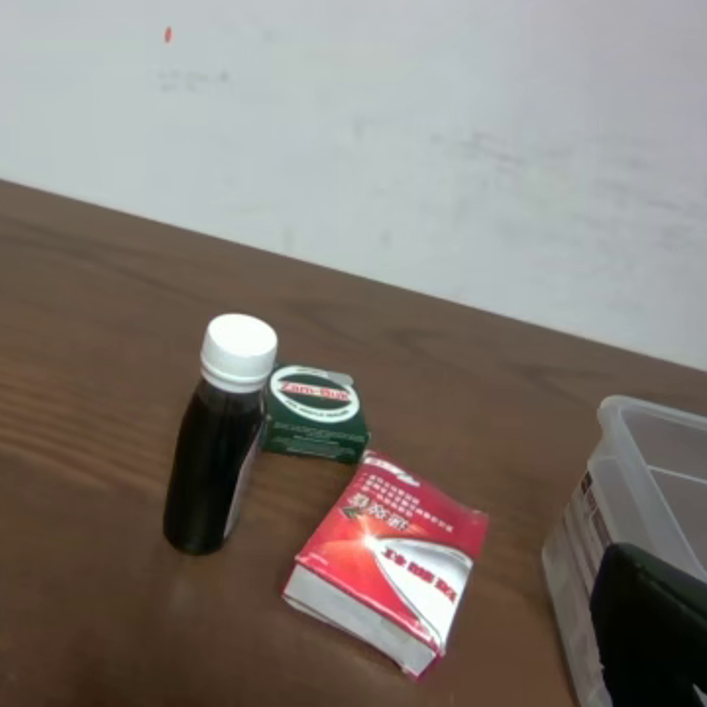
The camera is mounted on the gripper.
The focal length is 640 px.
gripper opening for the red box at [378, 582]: 0.066 m
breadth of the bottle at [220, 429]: 0.036 m
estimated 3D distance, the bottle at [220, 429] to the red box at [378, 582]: 0.093 m
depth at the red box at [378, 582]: 0.268 m
